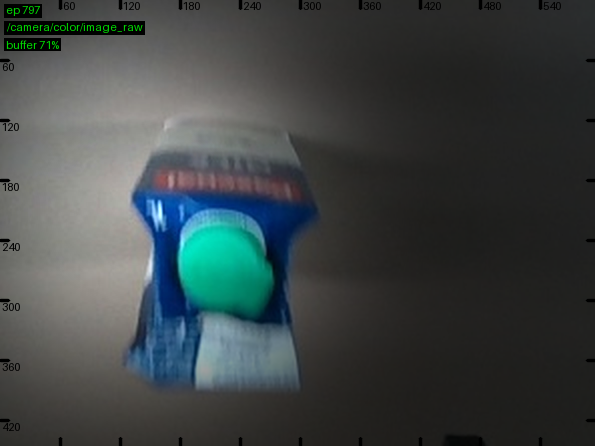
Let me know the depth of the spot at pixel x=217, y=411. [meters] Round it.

0.52

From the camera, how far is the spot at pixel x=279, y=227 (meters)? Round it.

0.29

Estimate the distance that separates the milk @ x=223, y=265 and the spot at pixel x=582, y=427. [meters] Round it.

0.36

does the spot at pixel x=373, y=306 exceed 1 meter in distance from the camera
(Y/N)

N

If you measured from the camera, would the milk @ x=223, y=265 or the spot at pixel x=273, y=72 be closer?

milk @ x=223, y=265

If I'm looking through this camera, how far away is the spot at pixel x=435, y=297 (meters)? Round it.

0.51

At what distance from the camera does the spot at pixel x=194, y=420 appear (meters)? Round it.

0.52

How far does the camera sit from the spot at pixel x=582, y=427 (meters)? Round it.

0.54

